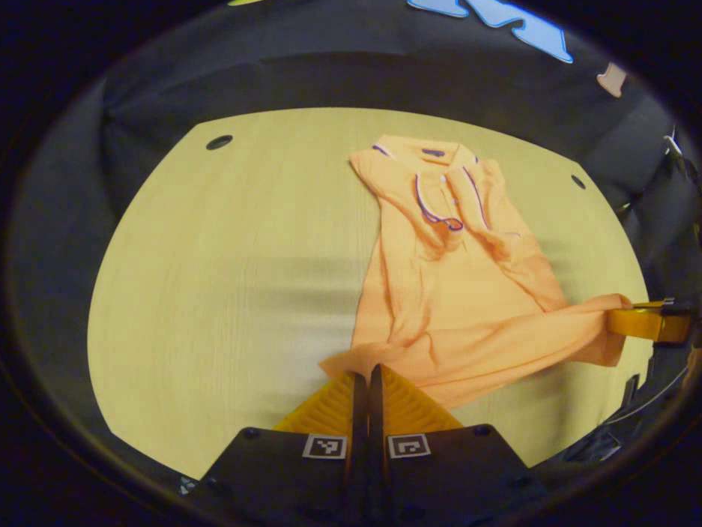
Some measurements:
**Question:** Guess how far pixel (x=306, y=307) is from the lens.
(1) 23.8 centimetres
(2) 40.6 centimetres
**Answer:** (1)

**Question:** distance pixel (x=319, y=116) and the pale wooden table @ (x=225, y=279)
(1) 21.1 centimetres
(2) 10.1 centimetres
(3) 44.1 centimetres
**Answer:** (3)

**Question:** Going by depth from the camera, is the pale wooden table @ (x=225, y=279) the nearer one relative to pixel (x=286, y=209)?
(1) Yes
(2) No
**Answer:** (1)

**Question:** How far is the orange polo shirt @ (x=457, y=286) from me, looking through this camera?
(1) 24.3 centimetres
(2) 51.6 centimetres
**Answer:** (1)

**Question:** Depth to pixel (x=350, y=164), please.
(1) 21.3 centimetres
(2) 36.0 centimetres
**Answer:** (2)

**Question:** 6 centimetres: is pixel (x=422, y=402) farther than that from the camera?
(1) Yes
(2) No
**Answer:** (1)

